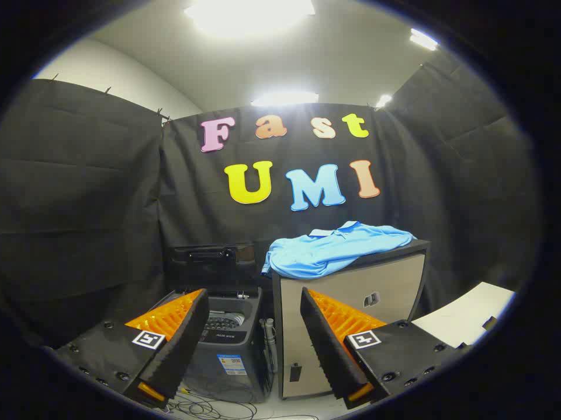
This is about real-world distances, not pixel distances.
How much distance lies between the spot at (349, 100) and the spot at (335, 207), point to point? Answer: Estimated: 2.48 meters.
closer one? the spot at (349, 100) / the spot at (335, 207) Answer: Pretty sure it's the spot at (335, 207).
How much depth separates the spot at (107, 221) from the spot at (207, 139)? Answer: Depth difference is 0.56 meters.
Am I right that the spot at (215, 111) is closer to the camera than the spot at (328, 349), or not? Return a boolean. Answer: false
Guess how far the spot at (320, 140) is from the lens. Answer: It's about 1.29 meters away.
